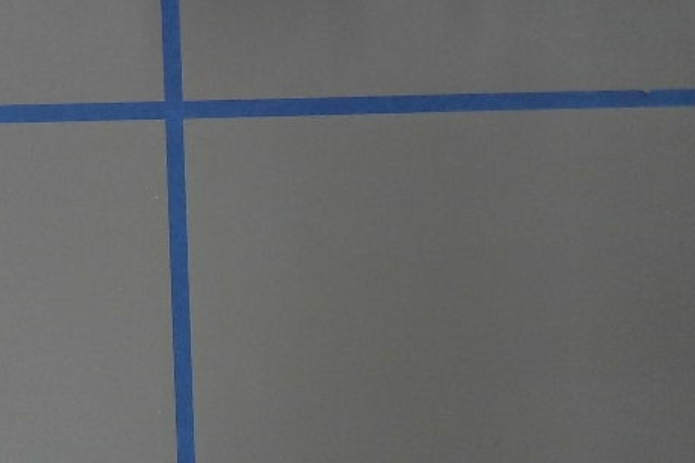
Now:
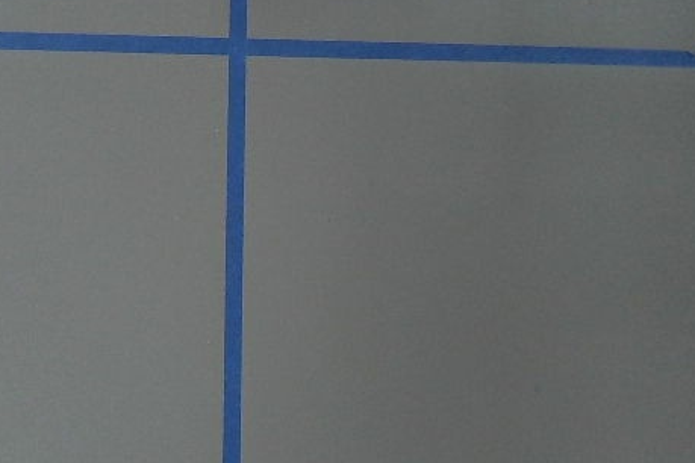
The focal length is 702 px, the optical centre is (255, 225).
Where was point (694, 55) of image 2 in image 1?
[646, 93]
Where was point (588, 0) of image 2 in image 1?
[534, 43]
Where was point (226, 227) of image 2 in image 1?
[171, 296]
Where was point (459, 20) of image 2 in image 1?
[401, 70]
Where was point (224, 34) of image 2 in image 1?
[160, 97]
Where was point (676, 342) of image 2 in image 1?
[636, 389]
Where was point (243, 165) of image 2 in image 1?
[185, 232]
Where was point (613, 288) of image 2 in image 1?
[570, 337]
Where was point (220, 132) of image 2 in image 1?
[160, 199]
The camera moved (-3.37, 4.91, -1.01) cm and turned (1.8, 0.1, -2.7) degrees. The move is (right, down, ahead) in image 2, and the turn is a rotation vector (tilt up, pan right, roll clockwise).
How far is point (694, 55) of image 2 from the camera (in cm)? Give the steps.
Match in image 1: (646, 93)
Lens distortion: small
Without the rotation = (646, 93) rotated by (-1.8, -0.1, 2.7) degrees = (648, 134)
Shift in y = 134 - 55 = 79 px
Pixels from centre = 134 - 225 = -91 px
Depth = (focal length * move down - pixels from centre * move ahead) / shift = (702 * 4.91 - (-91) * (-1.01)) / 79 = (3446.82 - 91.91) / 79 = 3354.91 / 79 = 42.5 cm
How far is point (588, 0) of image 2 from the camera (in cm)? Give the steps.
Match in image 1: (534, 43)
Lens distortion: small
Without the rotation = (534, 43) rotated by (-1.8, -0.1, 2.7) degrees = (538, 80)
Shift in y = 80 - 0 = 80 px
Pixels from centre = 80 - 225 = -145 px
Depth = (focal length * move down - pixels from centre * move ahead) / shift = (702 * 4.91 - (-145) * (-1.01)) / 80 = (3446.82 - 146.45) / 80 = 3300.37 / 80 = 41.3 cm
